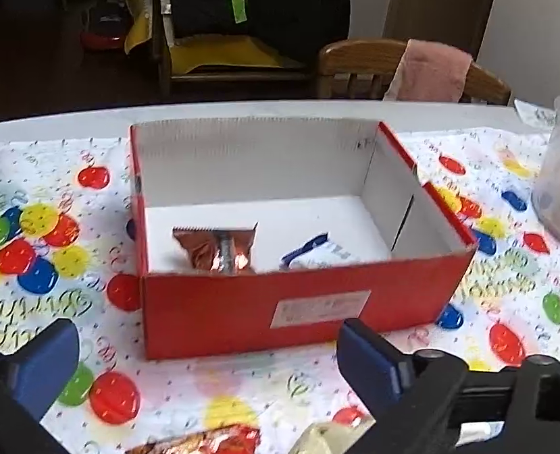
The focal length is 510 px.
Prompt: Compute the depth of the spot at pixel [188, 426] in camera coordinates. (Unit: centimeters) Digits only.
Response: 36.7

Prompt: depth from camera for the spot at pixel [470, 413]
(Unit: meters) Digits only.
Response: 0.095

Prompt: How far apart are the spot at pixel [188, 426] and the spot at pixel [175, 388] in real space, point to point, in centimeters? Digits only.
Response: 3.6

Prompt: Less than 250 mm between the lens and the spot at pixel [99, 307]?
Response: no

